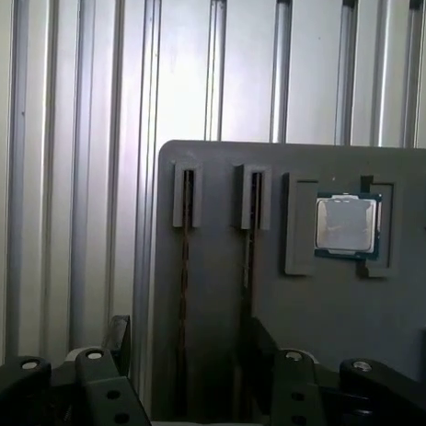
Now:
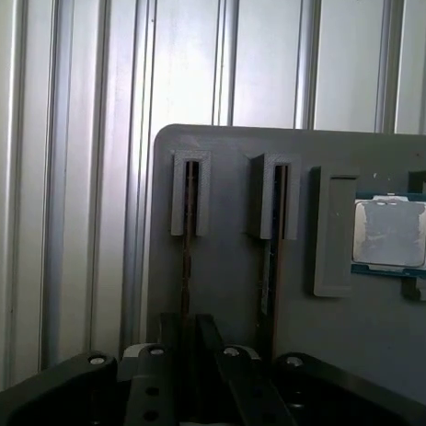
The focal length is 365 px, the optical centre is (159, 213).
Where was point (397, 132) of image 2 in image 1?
[352, 143]
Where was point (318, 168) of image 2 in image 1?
[288, 174]
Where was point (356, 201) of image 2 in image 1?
[318, 200]
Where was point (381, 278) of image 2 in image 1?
[339, 260]
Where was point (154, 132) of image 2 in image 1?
[158, 146]
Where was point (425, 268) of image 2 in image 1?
[371, 251]
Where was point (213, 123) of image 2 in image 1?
[206, 138]
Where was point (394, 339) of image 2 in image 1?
[350, 308]
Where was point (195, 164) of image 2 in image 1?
[191, 172]
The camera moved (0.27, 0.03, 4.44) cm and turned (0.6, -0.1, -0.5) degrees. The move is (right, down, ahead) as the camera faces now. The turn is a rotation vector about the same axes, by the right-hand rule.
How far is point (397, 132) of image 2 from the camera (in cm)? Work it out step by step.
Same point in image 1: (352, 143)
Lens distortion: small
Without the rotation = (352, 143) rotated by (-0.6, 0.1, 0.5) degrees = (353, 149)
Disparity in x = 353 - 397 = -44 px
Pixels from centre = 353 - 159 = 194 px
Depth = (focal length * move right - pixels from centre * move ahead) / disparity = (365 * 0.27 - 194 * 4.44) / (-44) = (98.55 - 861.36) / (-44) = -762.81 / (-44) = 17.3 cm
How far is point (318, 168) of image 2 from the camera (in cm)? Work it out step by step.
Same point in image 1: (288, 174)
Lens distortion: small
Without the rotation = (288, 174) rotated by (-0.6, 0.1, 0.5) degrees = (289, 179)
Disparity in x = 289 - 318 = -29 px
Pixels from centre = 289 - 159 = 130 px
Depth = (focal length * move right - pixels from centre * move ahead) / disparity = (365 * 0.27 - 130 * 4.44) / (-29) = (98.55 - 577.2) / (-29) = -478.65 / (-29) = 16.5 cm
